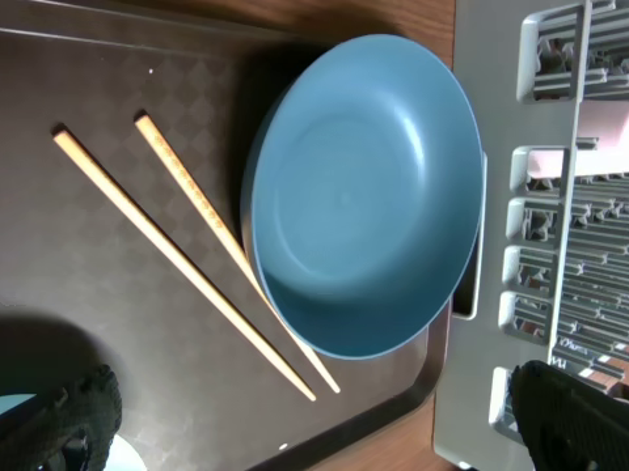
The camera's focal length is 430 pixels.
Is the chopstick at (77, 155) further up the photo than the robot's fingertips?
yes
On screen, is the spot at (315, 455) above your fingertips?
no
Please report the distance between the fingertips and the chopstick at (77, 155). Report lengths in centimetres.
roughly 16.9 cm
